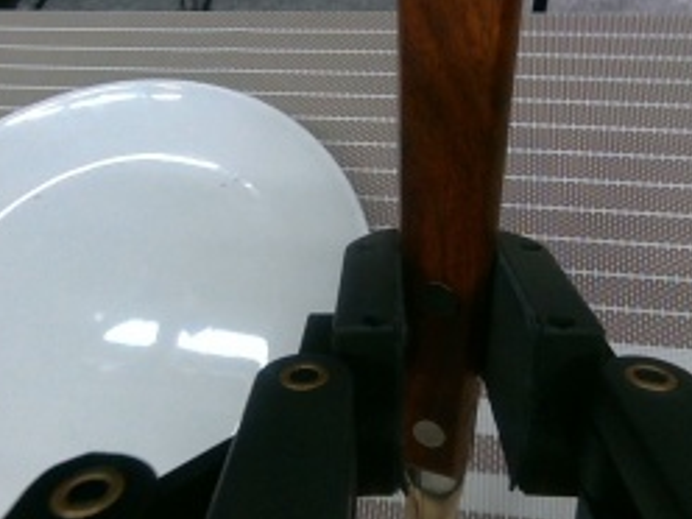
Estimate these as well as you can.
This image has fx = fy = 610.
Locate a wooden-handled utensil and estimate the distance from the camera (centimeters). (461, 132), 7.8cm
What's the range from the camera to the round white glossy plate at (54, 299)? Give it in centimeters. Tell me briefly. Somewhere near 22.6cm.
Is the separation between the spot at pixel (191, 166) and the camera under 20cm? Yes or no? no
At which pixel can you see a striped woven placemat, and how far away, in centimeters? (659, 157), 22.0cm
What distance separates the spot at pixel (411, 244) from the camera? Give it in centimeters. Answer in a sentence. Its depth is about 8.9cm.
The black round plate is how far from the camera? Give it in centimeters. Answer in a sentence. I can't tell, because I don't see any black round plate.
